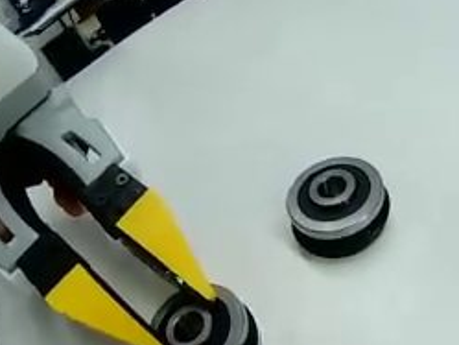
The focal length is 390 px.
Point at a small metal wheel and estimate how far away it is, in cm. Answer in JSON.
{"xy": [338, 203], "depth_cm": 14.8}
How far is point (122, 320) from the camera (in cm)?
13.8
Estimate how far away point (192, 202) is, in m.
0.23
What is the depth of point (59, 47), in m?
3.33
